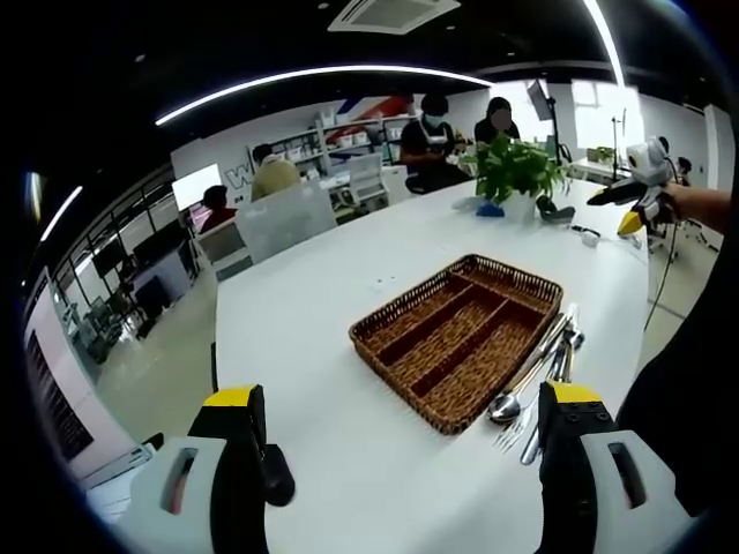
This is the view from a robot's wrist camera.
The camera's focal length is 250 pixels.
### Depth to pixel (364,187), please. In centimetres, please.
272.5 cm

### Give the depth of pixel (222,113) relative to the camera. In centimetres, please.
272.3 cm

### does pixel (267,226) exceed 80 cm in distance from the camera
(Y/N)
Y

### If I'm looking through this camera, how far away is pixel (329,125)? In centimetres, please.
403.2 cm

